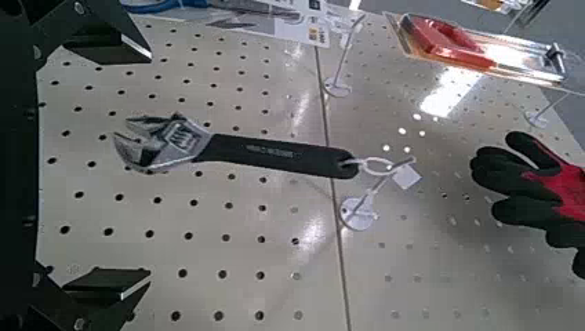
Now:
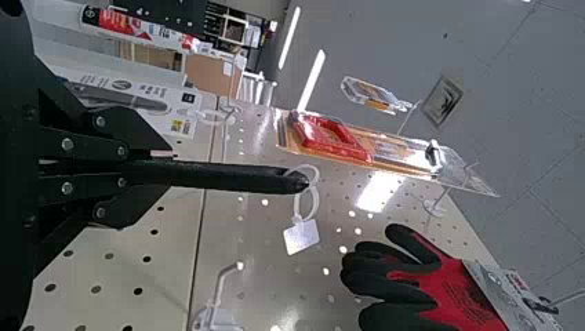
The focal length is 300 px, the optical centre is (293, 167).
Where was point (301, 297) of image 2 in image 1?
[418, 192]
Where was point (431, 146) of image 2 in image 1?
[553, 50]
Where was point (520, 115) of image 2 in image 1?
out of view
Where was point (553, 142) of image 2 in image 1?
out of view
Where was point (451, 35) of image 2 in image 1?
out of view
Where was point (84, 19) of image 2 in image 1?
out of view
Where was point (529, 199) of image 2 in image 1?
out of view
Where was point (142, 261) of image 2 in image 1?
hidden
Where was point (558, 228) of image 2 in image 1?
out of view
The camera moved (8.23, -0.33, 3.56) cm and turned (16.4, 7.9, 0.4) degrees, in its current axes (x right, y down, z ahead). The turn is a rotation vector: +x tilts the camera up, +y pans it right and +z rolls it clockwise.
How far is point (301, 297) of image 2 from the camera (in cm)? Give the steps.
In image 1: (418, 192)
Lens distortion: small
Without the rotation = (418, 192) rotated by (-16.4, -7.9, -0.4) degrees = (379, 279)
Shift in x = 379 - 301 = 78 px
Pixels from centre = 379 - 293 = 86 px
Depth = (focal length * move right - pixels from centre * move ahead) / shift = (300 * 8.23 - 86 * 3.56) / 78 = (2469 - 306.16) / 78 = 2162.84 / 78 = 27.7 cm
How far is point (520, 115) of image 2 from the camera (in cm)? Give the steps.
In image 1: out of view, so can't triangulate
Depth ≈ 126.4 cm
